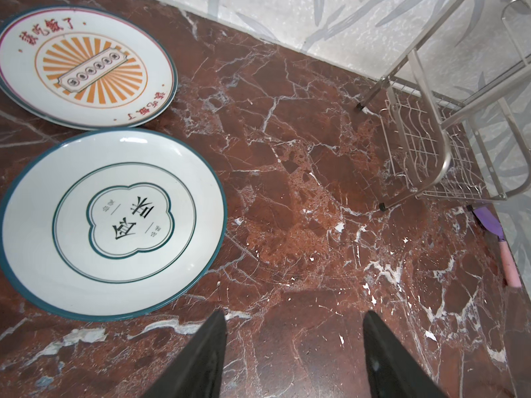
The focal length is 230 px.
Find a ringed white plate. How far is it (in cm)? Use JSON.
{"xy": [112, 214], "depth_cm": 25.5}
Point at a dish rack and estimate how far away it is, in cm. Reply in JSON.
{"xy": [440, 169], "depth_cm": 34.0}
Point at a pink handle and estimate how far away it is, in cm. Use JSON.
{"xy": [510, 267], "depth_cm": 54.3}
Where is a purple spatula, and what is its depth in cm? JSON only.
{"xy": [485, 215], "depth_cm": 59.0}
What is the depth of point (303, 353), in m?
0.299
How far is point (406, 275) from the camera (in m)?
0.422
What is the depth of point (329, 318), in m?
0.331
